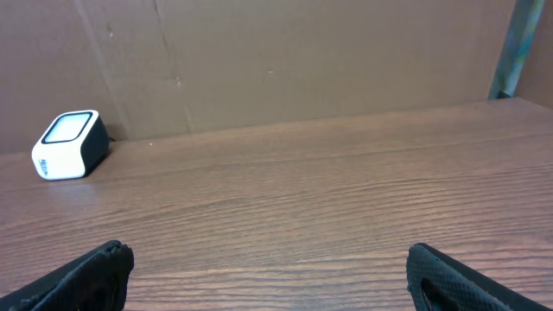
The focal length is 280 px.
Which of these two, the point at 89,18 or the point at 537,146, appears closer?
the point at 537,146

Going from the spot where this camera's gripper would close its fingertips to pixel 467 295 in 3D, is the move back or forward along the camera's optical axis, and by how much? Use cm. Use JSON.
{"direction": "back", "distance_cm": 2.7}

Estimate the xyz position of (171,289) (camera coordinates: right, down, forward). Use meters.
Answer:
(-0.104, 0.137, 0.282)

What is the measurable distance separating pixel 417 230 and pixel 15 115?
80.2 centimetres

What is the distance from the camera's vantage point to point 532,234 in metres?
0.293

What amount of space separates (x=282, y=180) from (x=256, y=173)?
51 millimetres

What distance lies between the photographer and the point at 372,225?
12.99 inches

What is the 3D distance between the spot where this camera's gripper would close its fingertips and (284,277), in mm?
207

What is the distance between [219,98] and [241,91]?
5.1 centimetres

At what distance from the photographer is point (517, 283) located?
9.79 inches

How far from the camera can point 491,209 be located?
33.0cm

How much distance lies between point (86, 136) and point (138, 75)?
15.7 cm

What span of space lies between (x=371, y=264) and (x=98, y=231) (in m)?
0.347

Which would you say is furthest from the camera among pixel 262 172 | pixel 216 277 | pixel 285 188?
pixel 262 172

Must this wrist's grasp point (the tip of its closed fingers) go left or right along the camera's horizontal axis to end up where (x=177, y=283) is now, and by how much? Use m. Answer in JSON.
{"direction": "left", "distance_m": 0.099}

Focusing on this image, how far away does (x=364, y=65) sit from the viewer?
1.879 ft

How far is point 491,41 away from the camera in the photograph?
0.560 meters

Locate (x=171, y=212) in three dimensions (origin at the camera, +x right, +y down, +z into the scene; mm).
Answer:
(-143, 82, 390)

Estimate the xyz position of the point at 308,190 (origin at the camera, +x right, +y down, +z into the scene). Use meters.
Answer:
(0.048, 0.052, 0.400)

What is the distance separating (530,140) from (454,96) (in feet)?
0.623

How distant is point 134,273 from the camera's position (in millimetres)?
306

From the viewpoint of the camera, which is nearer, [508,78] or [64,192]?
[64,192]

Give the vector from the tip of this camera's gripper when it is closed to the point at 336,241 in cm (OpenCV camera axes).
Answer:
(7.0, 6.3, 21.9)

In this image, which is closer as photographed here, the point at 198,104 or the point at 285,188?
the point at 285,188

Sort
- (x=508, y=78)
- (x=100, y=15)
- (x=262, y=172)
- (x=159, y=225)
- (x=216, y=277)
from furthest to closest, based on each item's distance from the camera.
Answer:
(x=508, y=78), (x=100, y=15), (x=262, y=172), (x=159, y=225), (x=216, y=277)

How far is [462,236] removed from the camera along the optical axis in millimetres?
301

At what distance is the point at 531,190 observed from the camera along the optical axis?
0.351 m
